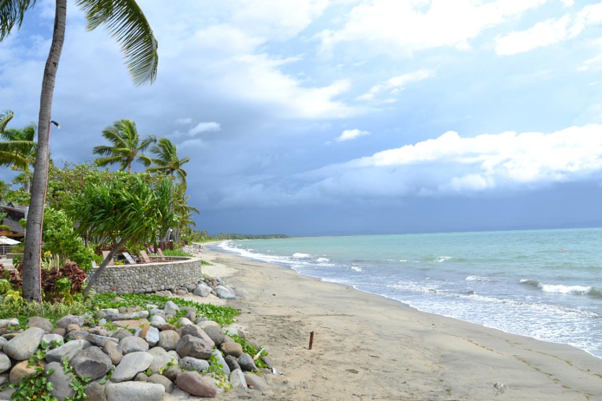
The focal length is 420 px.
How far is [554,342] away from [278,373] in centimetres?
743

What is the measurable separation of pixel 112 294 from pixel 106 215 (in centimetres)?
267

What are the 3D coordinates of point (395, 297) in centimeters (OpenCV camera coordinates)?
(406, 418, 1798)

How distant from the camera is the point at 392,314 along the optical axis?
13898 millimetres

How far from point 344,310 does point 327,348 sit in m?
5.02

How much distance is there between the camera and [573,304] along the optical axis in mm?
15609

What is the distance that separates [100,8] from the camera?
32.4ft

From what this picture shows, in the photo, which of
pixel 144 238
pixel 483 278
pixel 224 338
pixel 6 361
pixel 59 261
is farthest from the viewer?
pixel 483 278

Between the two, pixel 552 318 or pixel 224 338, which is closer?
pixel 224 338

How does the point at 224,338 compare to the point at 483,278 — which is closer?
the point at 224,338

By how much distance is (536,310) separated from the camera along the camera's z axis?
14.6m

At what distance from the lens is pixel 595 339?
1066 cm

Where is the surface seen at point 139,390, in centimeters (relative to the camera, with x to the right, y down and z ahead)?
(-223, 264, 578)

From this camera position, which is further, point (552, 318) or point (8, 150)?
point (8, 150)

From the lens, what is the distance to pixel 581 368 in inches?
333

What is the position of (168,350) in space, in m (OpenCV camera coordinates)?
(-2.19, 2.49, 6.91)

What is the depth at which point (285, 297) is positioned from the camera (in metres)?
16.6

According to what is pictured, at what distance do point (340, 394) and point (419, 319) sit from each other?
7364 millimetres

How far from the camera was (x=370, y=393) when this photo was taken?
6789 millimetres

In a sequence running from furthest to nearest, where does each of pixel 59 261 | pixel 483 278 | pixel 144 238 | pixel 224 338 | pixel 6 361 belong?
pixel 483 278 > pixel 59 261 > pixel 144 238 > pixel 224 338 > pixel 6 361

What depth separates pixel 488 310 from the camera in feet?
49.1

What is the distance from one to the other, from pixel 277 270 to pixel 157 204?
19.4 m

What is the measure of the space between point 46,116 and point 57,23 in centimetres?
220
